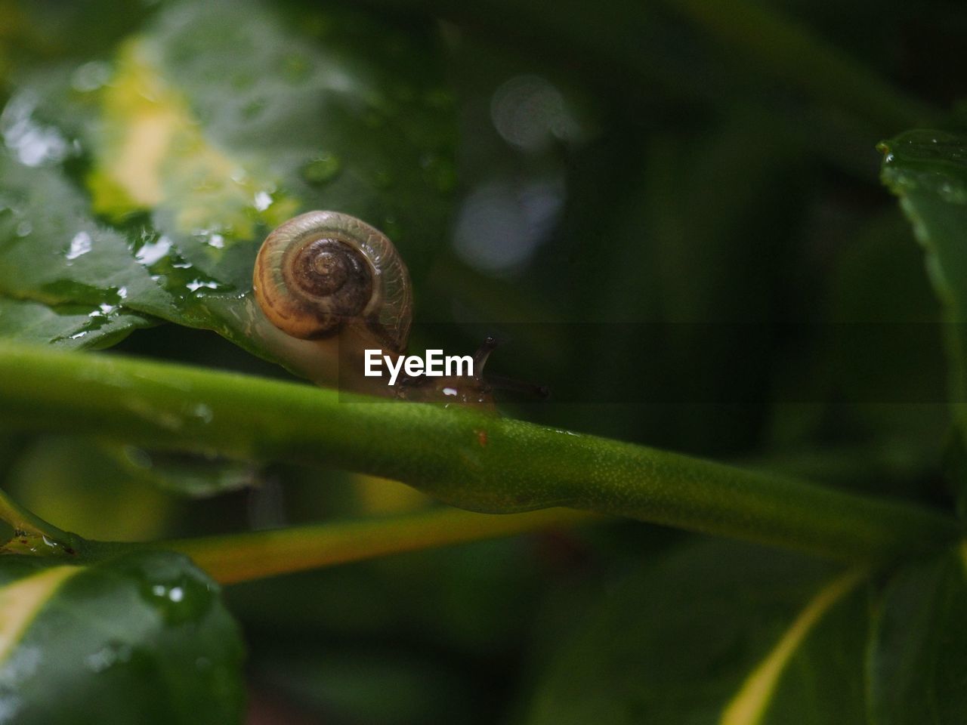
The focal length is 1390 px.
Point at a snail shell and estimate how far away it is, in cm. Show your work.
Position in the image: (334, 279)
Edges: (258, 254), (411, 306)
Apparent size = sqrt((411 - 258)**2 + (306 - 254)**2) = 162 px
Actual size ~ 1.2 cm
Distance = focal length * actual size / apparent size = 1390 * 1.2 / 162 = 10.3 cm
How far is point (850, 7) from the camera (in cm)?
14.0
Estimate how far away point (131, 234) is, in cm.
10.0
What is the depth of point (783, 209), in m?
0.139
